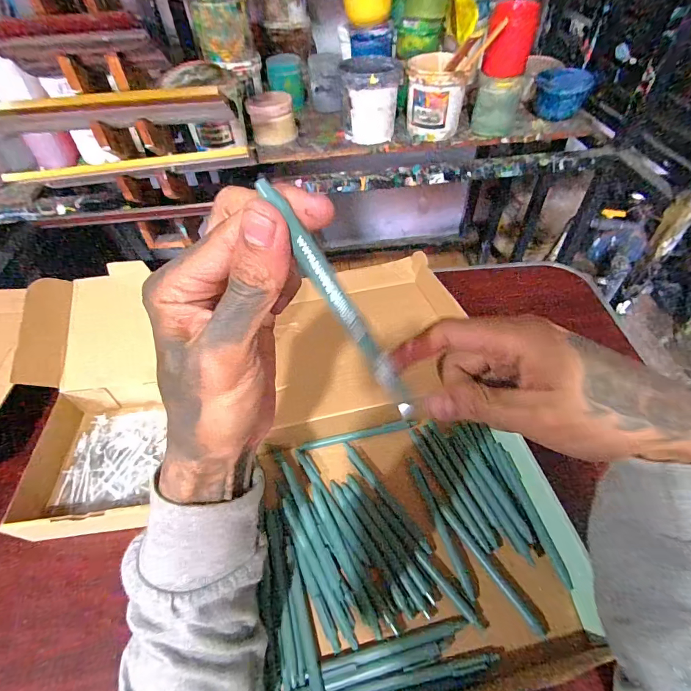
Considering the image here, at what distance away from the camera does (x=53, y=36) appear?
0.501 meters

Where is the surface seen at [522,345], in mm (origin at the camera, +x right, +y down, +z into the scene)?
(94, 0, 202)

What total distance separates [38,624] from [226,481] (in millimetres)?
499

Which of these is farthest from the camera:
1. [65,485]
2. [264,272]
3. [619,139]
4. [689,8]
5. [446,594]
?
[619,139]

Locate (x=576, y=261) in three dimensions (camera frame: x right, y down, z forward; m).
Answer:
(0.775, -0.281, 1.279)

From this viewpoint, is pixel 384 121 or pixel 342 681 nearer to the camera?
pixel 342 681

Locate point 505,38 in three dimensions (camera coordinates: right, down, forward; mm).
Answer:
(288, -551, 685)

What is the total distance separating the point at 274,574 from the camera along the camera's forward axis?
368mm

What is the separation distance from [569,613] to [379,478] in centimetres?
20.7

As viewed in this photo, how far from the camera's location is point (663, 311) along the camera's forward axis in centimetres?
116.3

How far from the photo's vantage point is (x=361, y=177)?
740mm

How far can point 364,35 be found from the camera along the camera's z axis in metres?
0.792

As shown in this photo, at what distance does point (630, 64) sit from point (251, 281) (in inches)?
36.82

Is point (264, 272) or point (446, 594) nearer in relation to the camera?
point (264, 272)

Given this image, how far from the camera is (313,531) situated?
0.388 m

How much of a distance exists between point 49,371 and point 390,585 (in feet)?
1.503

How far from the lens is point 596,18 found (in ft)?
2.513

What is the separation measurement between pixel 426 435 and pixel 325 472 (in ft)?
0.424

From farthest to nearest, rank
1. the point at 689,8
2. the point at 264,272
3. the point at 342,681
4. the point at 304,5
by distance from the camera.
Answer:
the point at 304,5, the point at 689,8, the point at 342,681, the point at 264,272

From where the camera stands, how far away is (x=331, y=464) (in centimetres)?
44.6

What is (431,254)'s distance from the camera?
63.50 inches

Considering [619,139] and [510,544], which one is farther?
[619,139]

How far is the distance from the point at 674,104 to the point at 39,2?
935mm
